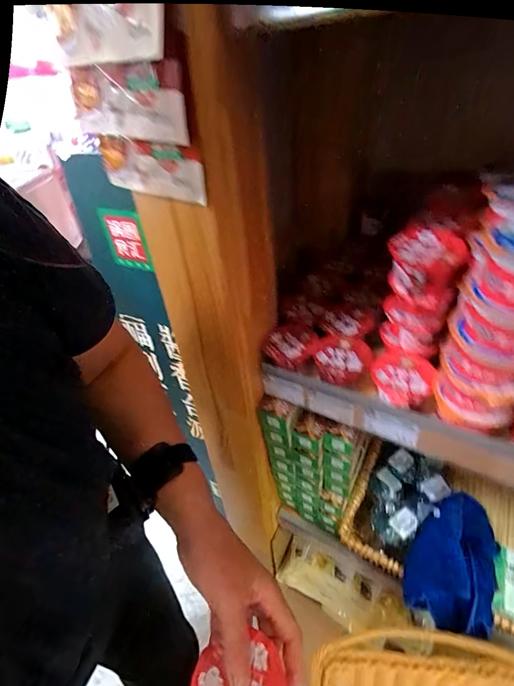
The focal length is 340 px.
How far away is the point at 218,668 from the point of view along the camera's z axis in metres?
0.256

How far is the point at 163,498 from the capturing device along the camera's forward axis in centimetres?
31.2

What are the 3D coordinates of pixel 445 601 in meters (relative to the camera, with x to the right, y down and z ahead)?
(0.269, 0.369, 0.492)

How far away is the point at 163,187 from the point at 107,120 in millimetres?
67

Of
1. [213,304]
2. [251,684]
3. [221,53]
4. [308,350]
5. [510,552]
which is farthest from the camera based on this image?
[510,552]

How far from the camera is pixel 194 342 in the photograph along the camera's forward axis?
43.8 cm

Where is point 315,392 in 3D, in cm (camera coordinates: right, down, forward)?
(7.4, 6.2, 43.3)

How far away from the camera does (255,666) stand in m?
0.251

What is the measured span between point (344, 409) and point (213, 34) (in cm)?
38.5

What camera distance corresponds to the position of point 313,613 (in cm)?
74.1

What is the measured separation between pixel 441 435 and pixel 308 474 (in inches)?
9.64

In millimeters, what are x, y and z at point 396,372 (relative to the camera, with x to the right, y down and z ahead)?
(158, 34, 390)

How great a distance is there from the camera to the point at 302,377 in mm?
433

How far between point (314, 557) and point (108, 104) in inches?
32.82

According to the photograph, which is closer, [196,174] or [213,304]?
[196,174]

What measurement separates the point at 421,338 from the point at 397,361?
0.120 ft

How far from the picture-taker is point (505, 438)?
33.2 centimetres

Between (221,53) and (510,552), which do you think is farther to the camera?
(510,552)

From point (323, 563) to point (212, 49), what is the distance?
2.798ft

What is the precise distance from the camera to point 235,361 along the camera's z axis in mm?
422

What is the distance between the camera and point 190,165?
11.24 inches

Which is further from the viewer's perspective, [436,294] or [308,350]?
[308,350]

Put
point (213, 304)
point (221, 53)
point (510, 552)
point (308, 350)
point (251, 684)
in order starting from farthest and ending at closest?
point (510, 552)
point (308, 350)
point (213, 304)
point (221, 53)
point (251, 684)
